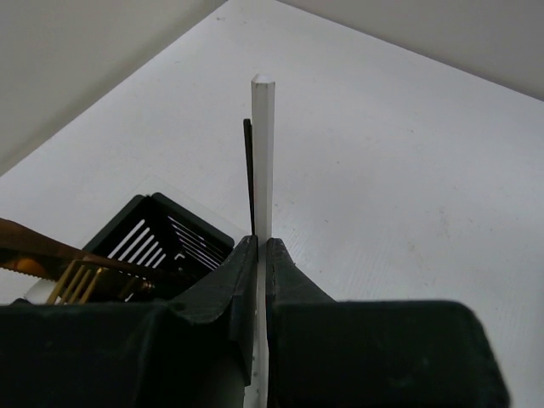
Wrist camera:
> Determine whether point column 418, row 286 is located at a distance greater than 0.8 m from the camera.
no
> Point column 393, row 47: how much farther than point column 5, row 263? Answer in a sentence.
The difference in camera distance, point column 393, row 47 minus point column 5, row 263, is 0.383 m.
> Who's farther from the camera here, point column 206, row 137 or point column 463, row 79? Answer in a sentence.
Comparing point column 463, row 79 and point column 206, row 137, the more distant object is point column 463, row 79.
